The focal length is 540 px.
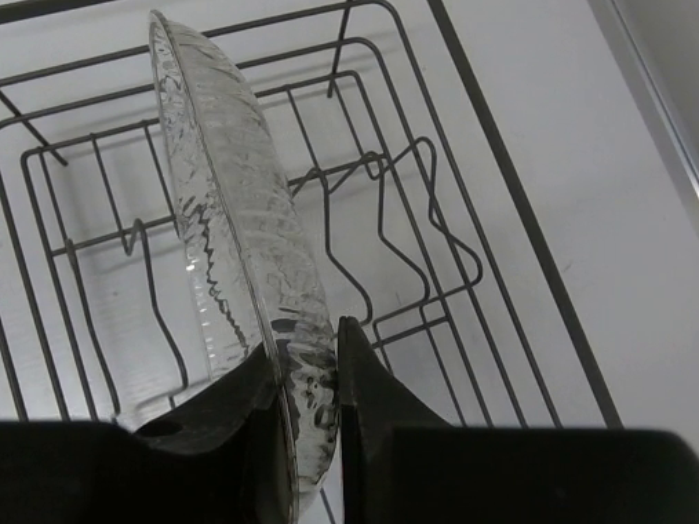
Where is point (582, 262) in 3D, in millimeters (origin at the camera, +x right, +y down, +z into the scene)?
(161, 0, 377)

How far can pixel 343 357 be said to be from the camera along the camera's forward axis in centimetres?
11.1

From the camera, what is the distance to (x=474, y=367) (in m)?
0.346

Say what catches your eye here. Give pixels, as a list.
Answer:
- clear plate (233,210)

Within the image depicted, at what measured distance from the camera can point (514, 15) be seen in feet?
1.338

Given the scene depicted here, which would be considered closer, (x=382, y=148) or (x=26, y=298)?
(x=26, y=298)

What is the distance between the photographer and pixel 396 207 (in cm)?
35.9

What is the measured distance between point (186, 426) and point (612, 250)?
37.4 centimetres

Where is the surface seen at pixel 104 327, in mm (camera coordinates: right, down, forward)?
(-143, 38, 312)

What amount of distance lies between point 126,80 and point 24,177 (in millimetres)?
87

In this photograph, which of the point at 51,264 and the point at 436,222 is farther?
the point at 436,222

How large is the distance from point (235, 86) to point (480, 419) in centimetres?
26.5

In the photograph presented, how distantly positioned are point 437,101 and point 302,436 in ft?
1.018

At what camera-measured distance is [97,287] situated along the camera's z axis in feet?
1.033

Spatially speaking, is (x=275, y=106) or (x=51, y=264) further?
(x=275, y=106)

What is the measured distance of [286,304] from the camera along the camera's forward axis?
134 mm

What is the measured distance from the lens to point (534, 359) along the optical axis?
1.159ft

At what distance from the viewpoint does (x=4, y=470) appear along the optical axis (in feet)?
0.105
